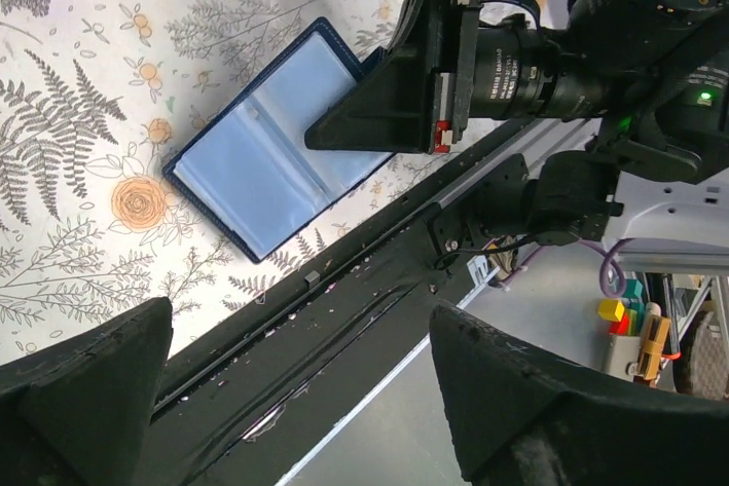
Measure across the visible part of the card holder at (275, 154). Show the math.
True size ≈ 10.1 cm
Opposite edges: (243, 92), (342, 196)
Apparent size = sqrt((342 - 243)^2 + (196 - 92)^2) = 144 px
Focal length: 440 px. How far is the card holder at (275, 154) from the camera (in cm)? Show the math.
Depth = focal length * true size / apparent size = 440 * 10.1 / 144 = 30.9 cm
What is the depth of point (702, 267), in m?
0.635
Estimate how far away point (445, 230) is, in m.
0.497
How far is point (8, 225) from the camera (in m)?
0.283
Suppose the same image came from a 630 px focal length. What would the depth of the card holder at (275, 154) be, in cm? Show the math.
Depth = focal length * true size / apparent size = 630 * 10.1 / 144 = 44.2 cm
